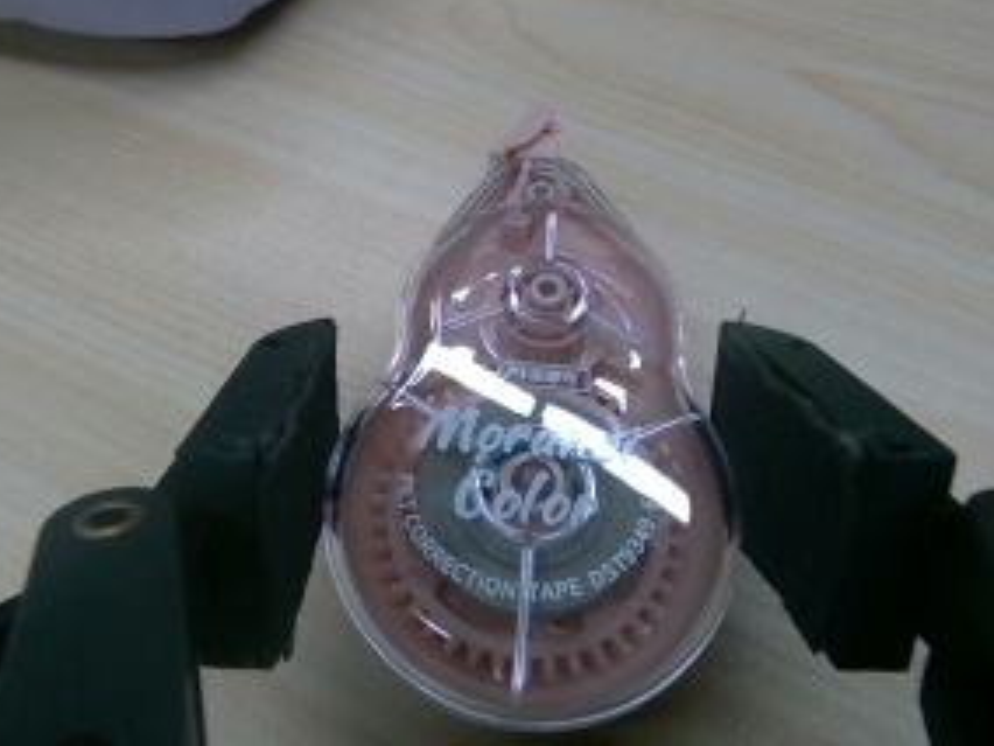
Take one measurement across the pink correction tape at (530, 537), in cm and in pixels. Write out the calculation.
True size: about 4.3 cm
Edge pixels: (334, 487), (685, 379)
Size in pixels = sqrt((685 - 334)^2 + (487 - 379)^2) = 367 px
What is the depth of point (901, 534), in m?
0.07
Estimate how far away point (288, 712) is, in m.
0.11
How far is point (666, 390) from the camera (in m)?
0.09
